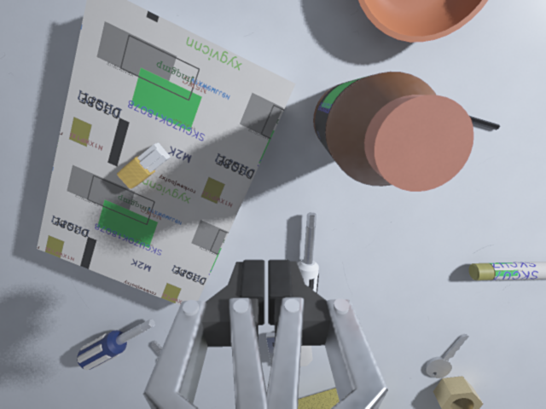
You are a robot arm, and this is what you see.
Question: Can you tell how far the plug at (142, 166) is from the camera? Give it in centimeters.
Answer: ~18.8 cm

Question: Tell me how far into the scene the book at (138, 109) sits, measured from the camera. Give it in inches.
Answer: ~7.4 in

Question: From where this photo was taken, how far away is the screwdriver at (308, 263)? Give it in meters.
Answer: ~0.237 m

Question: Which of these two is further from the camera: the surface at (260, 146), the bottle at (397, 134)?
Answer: the surface at (260, 146)

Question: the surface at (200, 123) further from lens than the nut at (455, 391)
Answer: no

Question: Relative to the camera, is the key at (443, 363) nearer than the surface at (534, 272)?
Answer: no

